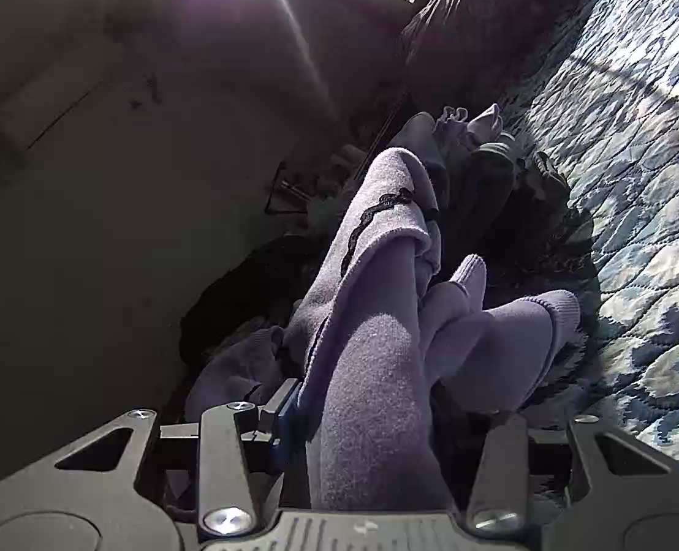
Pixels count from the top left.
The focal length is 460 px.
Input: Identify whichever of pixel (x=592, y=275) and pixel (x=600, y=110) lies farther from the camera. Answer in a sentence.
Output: That's pixel (x=600, y=110).
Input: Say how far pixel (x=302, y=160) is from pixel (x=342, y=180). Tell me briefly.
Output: Approximately 26.4cm.
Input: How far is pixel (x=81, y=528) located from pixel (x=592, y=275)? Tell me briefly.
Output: ~41.7cm
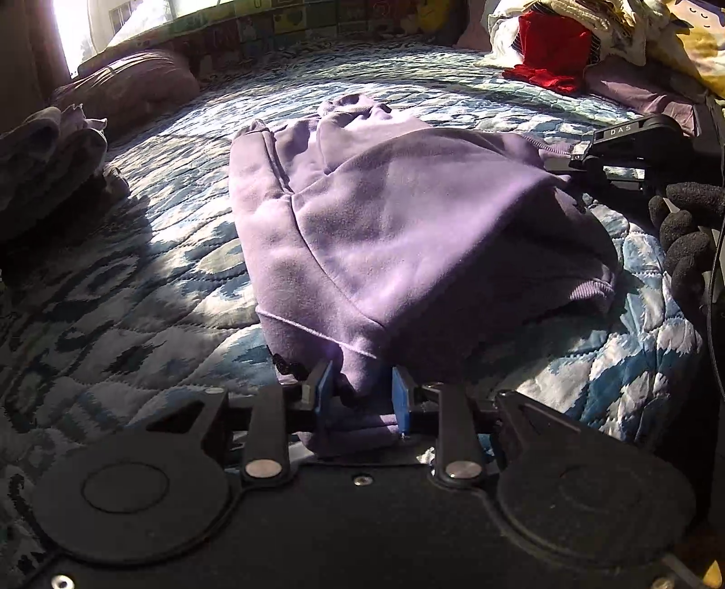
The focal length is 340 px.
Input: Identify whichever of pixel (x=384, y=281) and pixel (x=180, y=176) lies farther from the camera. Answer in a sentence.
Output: That's pixel (x=180, y=176).
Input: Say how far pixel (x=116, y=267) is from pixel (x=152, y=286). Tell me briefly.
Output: Approximately 7.6cm.
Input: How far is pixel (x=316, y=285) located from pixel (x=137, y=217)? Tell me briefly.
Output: ~29.2cm
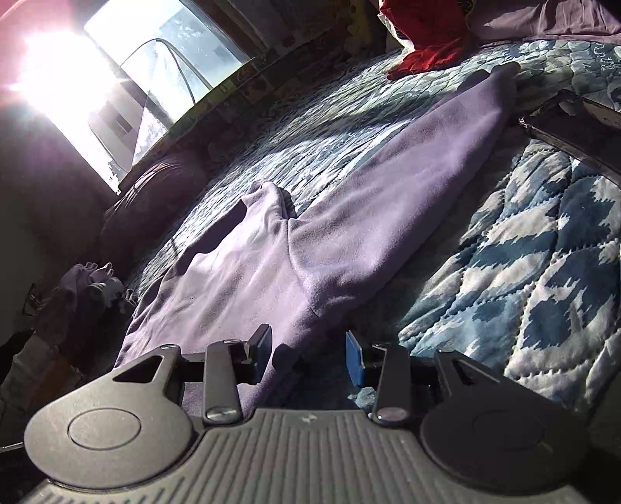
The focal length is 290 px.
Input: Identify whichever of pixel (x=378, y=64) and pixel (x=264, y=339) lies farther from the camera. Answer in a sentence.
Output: That's pixel (x=378, y=64).
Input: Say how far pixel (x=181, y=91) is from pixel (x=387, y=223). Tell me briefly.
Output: Approximately 184.4cm.
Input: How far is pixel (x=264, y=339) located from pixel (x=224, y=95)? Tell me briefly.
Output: ~181.9cm
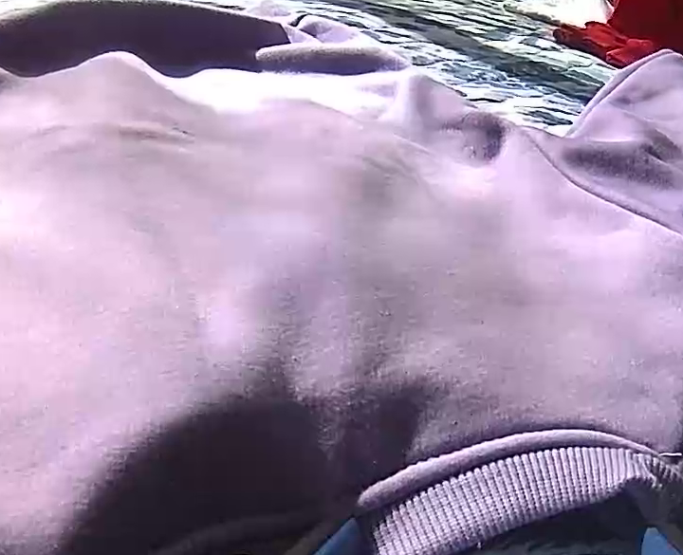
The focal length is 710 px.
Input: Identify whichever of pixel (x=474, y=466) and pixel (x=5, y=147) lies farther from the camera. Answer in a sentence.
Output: That's pixel (x=5, y=147).
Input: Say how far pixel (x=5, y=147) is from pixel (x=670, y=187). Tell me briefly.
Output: Approximately 28.2cm.
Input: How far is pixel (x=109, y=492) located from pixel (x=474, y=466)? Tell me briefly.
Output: ~8.6cm
